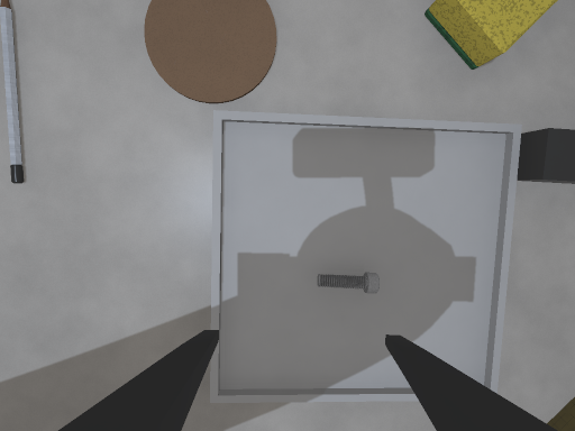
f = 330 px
distance from camera to the coaster @ 211,46 = 23.6 cm
the bolt @ 350,281 camera depth = 24.8 cm
measured distance the bolt @ 350,281 to the coaster @ 211,46 = 19.7 cm
the pencil @ 11,92 distance from lens = 22.9 cm
the tray @ 356,223 range from camera = 25.5 cm
